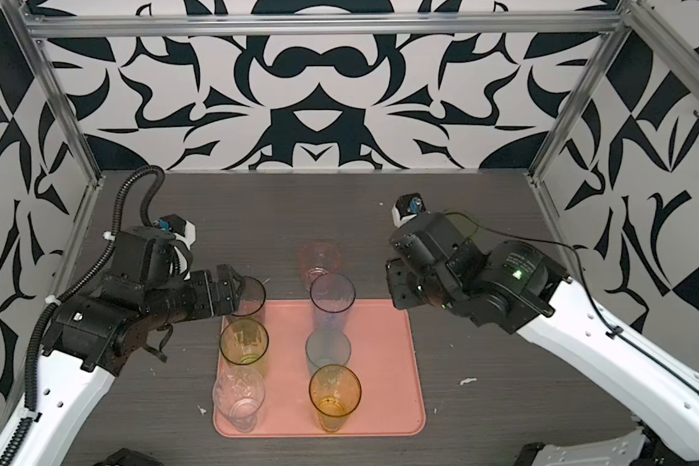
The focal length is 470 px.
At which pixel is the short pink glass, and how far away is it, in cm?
(318, 263), 103.7 cm
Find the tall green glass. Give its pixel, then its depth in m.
(243, 341), 0.872 m
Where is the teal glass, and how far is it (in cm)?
(323, 346), 85.0 cm
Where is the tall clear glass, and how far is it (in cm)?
(239, 398), 85.0 cm
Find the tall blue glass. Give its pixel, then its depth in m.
(331, 314), 0.862 m
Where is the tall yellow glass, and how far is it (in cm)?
(331, 397), 85.4 cm
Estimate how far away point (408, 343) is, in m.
0.928
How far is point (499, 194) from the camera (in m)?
1.228
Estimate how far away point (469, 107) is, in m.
1.149
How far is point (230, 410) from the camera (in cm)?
84.1
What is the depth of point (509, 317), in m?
0.457
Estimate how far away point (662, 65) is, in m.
0.834
